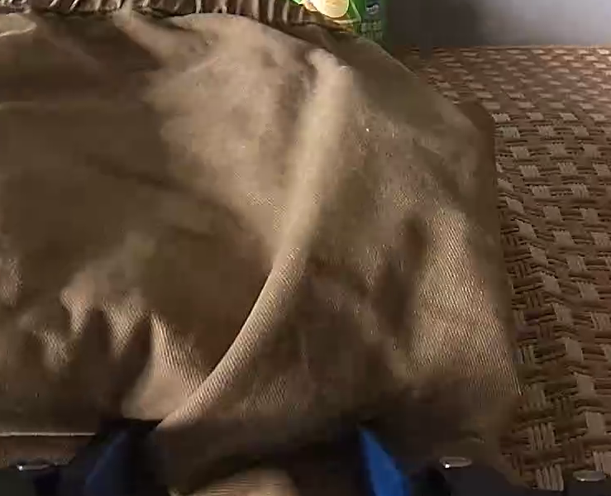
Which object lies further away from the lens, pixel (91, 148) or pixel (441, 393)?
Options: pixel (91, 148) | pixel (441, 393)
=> pixel (91, 148)
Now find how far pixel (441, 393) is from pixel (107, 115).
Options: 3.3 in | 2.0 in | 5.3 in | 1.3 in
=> 5.3 in
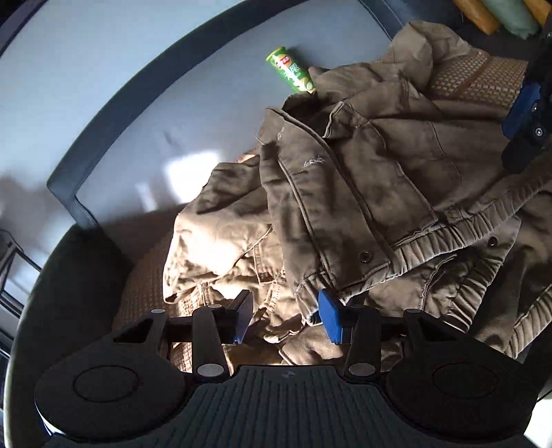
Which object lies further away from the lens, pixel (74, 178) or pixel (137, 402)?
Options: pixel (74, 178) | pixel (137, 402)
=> pixel (74, 178)
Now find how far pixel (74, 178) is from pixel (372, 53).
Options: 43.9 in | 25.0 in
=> 43.9 in
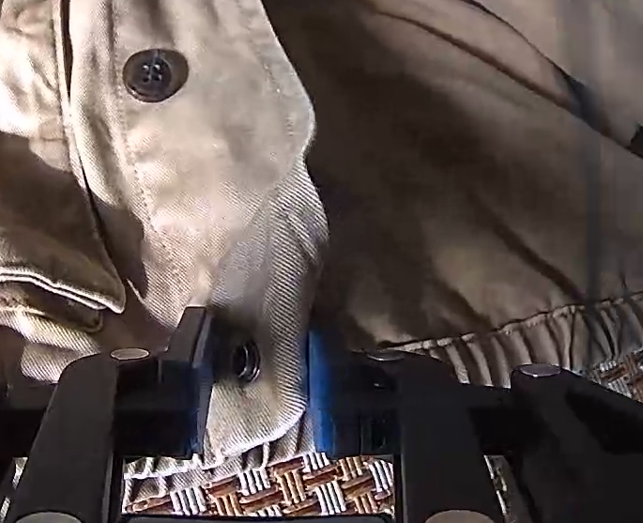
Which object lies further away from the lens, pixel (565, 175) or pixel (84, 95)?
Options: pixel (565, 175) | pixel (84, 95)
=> pixel (565, 175)
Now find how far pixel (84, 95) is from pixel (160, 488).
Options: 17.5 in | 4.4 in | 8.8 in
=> 4.4 in
